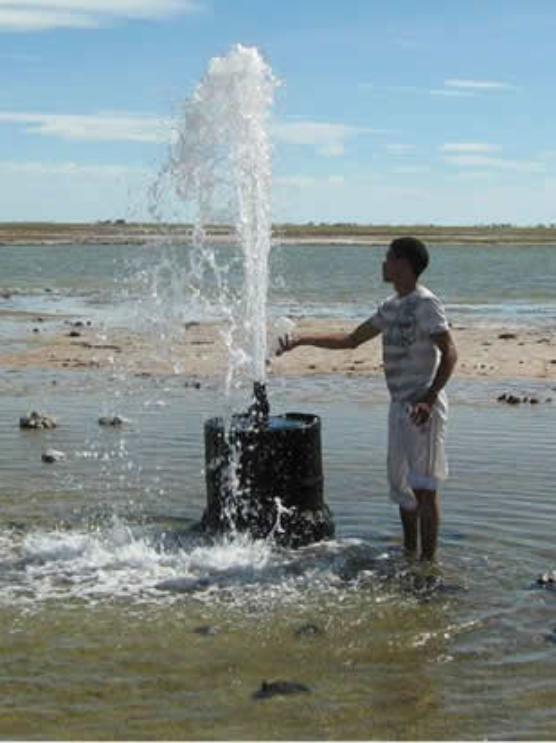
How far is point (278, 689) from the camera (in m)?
5.598
